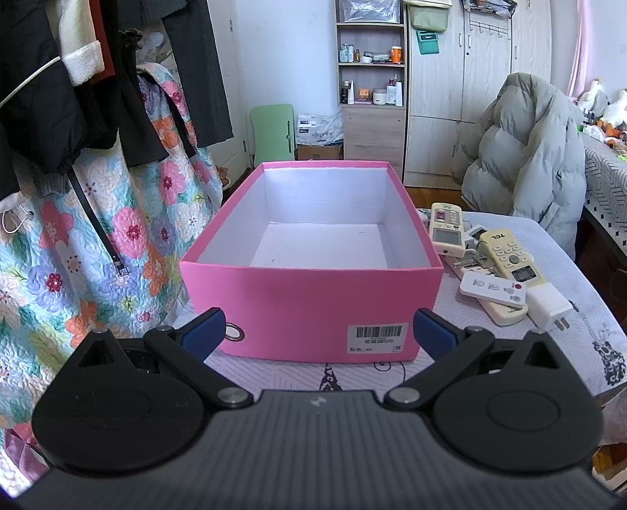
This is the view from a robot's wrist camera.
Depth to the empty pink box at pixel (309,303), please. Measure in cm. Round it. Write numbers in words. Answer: twenty-one centimetres
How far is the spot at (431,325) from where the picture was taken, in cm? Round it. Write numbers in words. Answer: eleven centimetres
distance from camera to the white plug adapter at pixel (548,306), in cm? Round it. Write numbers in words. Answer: twenty-five centimetres
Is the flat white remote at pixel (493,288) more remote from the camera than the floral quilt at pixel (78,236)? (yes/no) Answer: no
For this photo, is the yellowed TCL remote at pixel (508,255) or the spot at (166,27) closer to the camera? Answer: the yellowed TCL remote at pixel (508,255)
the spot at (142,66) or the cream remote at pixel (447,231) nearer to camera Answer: the cream remote at pixel (447,231)
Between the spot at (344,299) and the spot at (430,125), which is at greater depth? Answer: the spot at (430,125)
